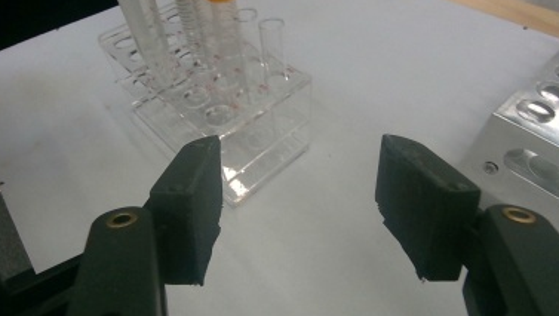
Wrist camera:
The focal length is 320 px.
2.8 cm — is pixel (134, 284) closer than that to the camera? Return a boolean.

False

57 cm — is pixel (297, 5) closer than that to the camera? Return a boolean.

True

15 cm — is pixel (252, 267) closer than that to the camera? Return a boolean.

False

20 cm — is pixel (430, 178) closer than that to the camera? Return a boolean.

True

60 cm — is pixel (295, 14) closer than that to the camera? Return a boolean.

True

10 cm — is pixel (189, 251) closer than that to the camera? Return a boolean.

True

